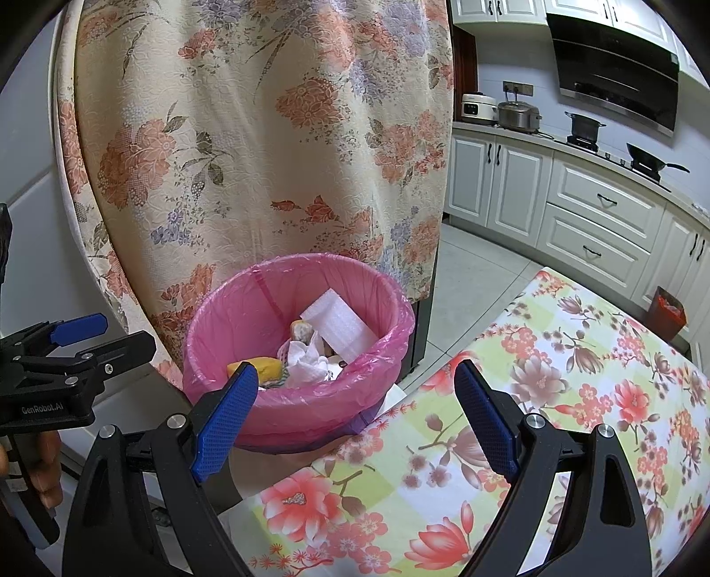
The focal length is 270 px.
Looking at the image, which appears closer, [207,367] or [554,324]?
[207,367]

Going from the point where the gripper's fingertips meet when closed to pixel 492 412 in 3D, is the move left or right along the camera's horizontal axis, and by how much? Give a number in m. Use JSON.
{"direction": "right", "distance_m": 0.044}

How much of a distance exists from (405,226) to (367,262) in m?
0.143

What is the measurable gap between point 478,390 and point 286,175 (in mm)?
344

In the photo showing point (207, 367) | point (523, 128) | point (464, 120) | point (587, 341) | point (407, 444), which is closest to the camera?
point (407, 444)

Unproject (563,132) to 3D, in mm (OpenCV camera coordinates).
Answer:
(1446, -1122, 1250)

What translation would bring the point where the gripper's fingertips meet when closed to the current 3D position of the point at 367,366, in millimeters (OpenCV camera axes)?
(7, 21, 80)

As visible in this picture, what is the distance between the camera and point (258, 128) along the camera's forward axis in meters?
0.285

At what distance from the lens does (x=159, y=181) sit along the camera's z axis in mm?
214

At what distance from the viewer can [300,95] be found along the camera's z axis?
10.57 inches

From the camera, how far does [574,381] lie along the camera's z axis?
24.4 cm

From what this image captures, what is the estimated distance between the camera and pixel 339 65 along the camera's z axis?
10.24 inches

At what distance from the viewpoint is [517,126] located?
1234 mm

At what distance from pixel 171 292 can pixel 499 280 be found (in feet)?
4.971

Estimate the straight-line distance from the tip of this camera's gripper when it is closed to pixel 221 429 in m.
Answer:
0.072

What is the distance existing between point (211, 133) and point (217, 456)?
0.329 metres

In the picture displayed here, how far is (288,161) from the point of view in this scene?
12.78 inches

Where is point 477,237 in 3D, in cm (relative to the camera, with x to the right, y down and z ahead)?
(86.0, -39.8, 178.6)

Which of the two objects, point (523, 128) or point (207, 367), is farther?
point (523, 128)

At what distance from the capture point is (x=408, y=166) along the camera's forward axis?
18.17 inches

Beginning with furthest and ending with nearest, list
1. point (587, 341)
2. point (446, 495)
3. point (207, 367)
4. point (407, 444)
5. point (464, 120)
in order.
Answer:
point (464, 120) → point (587, 341) → point (207, 367) → point (407, 444) → point (446, 495)

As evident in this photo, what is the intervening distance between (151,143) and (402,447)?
1.284 ft

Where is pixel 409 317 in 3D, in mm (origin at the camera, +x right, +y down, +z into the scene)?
(50, 23, 258)

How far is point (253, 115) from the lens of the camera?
0.272 meters

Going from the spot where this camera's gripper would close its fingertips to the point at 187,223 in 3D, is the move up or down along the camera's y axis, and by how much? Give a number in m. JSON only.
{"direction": "up", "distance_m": 0.117}

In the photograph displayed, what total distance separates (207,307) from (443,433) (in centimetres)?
29.9

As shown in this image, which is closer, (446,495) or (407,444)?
(446,495)
